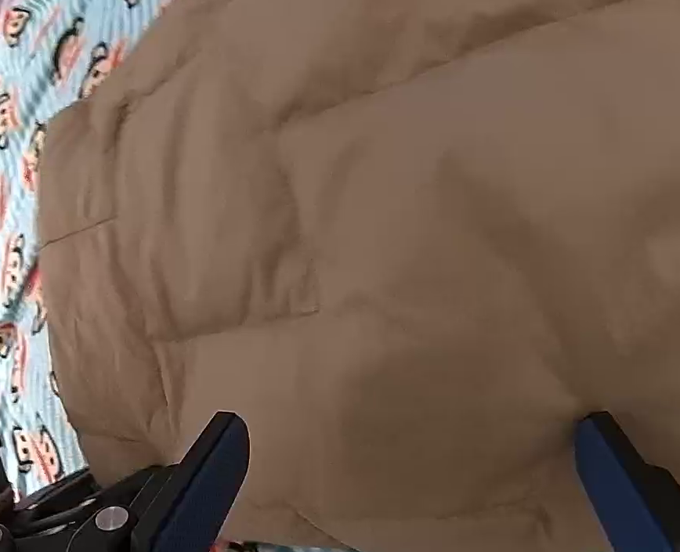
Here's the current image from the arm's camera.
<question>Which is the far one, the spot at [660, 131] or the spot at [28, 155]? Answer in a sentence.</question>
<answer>That would be the spot at [28, 155].</answer>
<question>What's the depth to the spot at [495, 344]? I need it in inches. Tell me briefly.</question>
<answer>Maybe 4.8 in.</answer>
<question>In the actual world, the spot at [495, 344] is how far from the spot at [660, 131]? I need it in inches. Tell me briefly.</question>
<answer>Close to 2.7 in.</answer>
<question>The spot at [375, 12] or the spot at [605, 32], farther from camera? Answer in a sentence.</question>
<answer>My answer is the spot at [375, 12].</answer>
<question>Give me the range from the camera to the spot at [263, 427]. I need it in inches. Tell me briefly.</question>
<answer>Around 6.9 in.</answer>
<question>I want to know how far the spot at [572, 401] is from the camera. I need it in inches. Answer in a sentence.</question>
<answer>I'd say 4.3 in.</answer>
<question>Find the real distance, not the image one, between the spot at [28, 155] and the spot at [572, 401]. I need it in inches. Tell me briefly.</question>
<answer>Around 23.6 in, point to point.</answer>
